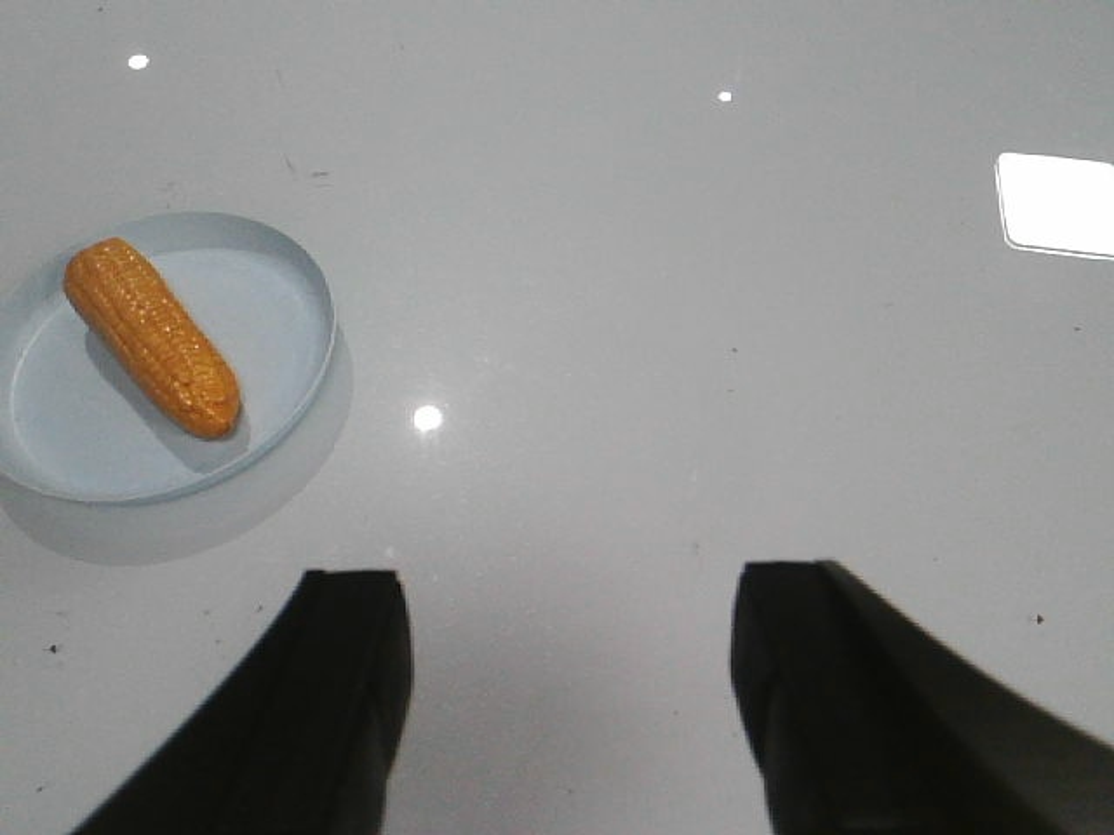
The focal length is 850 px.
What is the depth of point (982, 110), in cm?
56.4
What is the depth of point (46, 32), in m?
0.62
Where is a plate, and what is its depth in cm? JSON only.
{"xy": [82, 435], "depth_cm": 43.4}
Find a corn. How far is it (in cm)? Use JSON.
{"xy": [117, 291], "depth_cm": 43.0}
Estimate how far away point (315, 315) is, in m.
0.47
